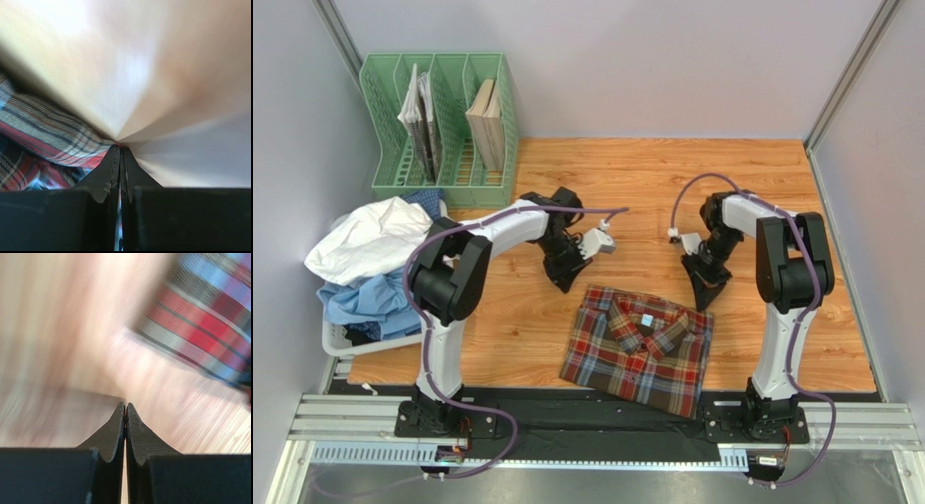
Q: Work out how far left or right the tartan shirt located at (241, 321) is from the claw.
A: 68 millimetres right
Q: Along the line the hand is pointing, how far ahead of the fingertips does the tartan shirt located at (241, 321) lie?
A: 32 millimetres
